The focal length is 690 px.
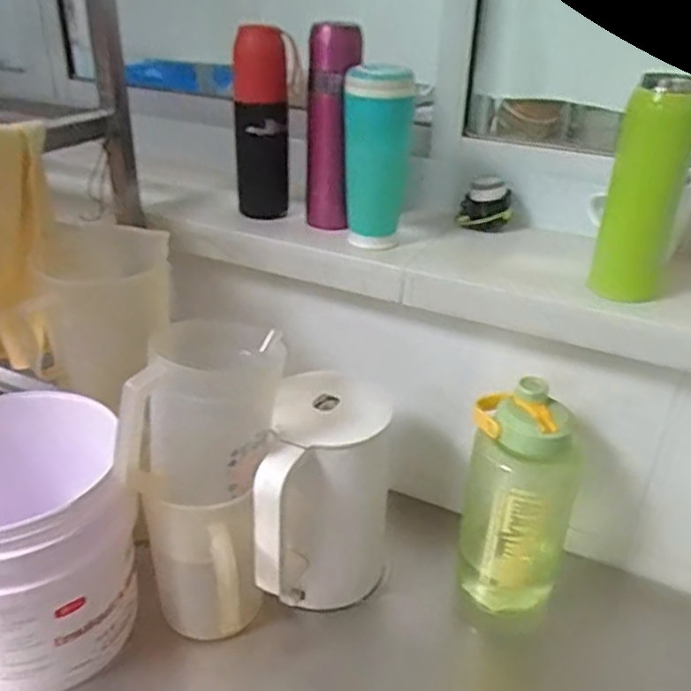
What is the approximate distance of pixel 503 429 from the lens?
69.4 cm

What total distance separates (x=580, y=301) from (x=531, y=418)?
5.25 inches

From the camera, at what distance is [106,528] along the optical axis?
64.3cm

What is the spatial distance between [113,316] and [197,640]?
0.36m

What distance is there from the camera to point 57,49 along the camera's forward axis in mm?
1280

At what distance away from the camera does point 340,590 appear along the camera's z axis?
31.04 inches

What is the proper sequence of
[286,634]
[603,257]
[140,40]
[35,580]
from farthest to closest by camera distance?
[140,40], [286,634], [603,257], [35,580]

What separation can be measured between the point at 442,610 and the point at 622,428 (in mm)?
297

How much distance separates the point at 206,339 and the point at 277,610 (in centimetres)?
31.9

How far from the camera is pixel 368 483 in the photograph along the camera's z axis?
75.9cm

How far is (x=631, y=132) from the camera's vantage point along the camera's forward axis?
0.63m

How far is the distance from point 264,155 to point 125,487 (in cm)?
45.8

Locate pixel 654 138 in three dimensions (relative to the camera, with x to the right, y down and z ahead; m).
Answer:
(0.280, -0.188, 0.621)

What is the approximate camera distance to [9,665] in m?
0.64

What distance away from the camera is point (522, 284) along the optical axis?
2.403ft

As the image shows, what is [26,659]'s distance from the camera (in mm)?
643

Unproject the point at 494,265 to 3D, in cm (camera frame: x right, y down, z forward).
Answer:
(16.9, -9.1, 77.7)

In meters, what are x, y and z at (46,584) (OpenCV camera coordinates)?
(-0.264, 0.211, 0.606)

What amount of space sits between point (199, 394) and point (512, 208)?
49.1 centimetres

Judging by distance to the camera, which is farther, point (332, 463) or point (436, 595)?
point (436, 595)

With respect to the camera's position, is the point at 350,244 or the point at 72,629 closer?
the point at 72,629

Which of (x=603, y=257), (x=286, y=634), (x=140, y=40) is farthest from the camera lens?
(x=140, y=40)

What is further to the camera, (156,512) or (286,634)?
(286,634)
